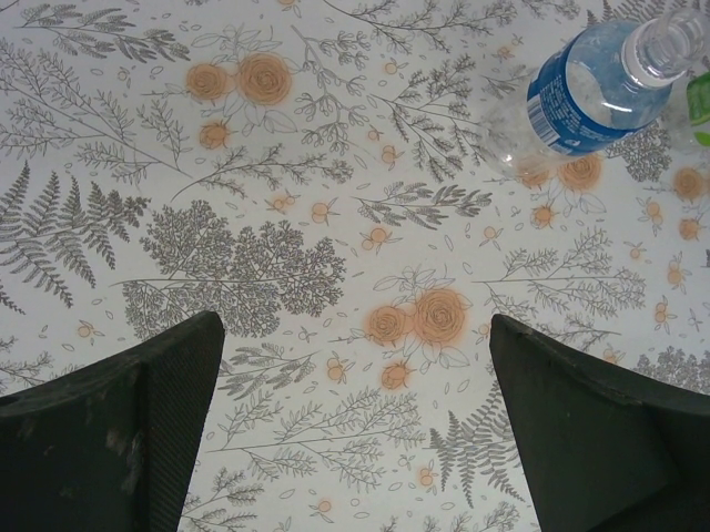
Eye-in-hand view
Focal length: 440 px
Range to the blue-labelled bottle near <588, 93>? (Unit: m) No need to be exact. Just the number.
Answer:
0.23
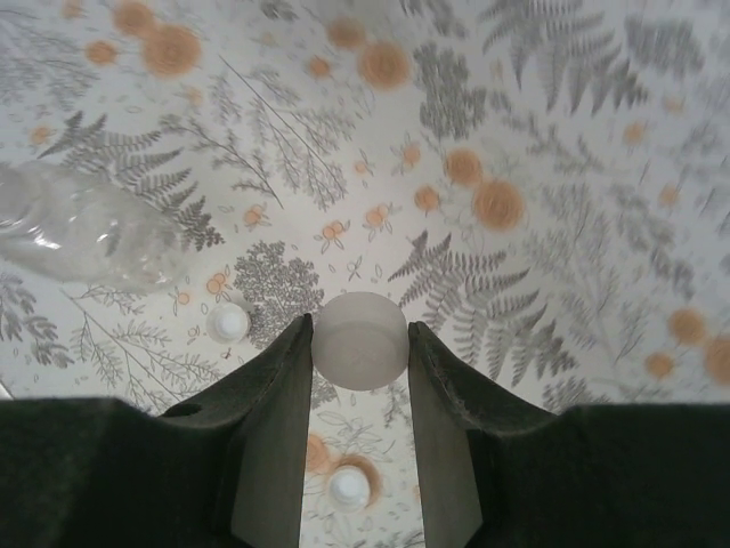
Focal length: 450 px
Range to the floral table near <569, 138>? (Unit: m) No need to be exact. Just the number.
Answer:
0.36
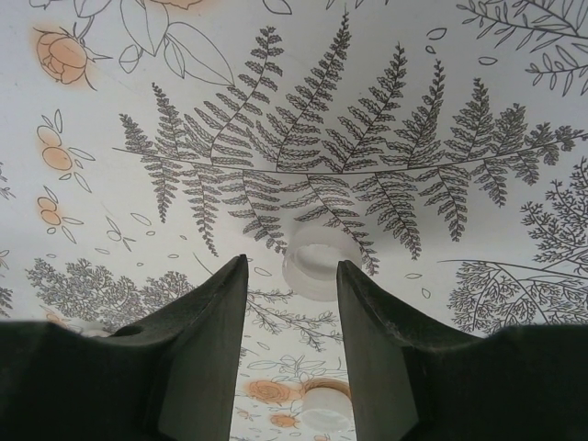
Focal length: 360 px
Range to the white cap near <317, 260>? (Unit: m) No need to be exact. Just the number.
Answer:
0.16
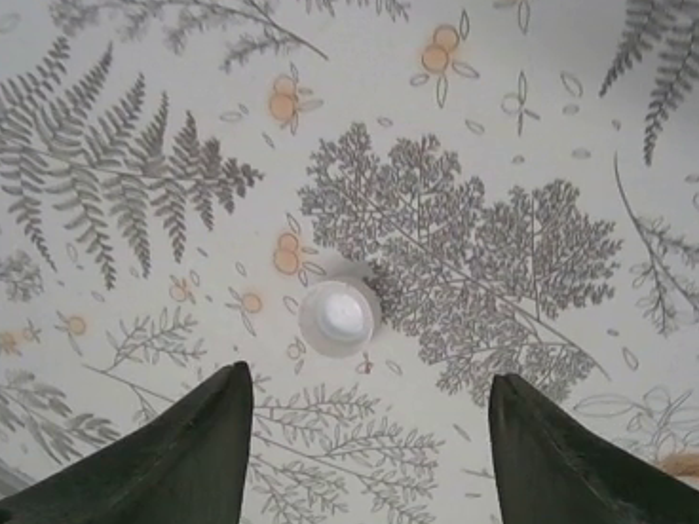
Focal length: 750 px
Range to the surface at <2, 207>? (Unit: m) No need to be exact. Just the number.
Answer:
0.34
